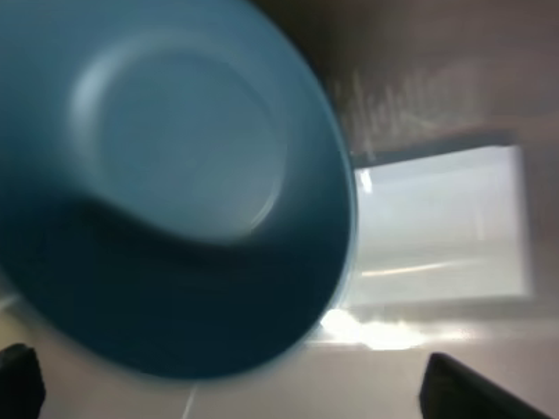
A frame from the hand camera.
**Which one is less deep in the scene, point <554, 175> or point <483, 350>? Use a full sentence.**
In the depth comparison of point <554, 175> and point <483, 350>, the closer one is point <554, 175>.

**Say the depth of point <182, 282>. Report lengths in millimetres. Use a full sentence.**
The range from the camera to point <182, 282> is 224 millimetres.

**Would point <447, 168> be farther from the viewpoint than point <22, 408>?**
yep

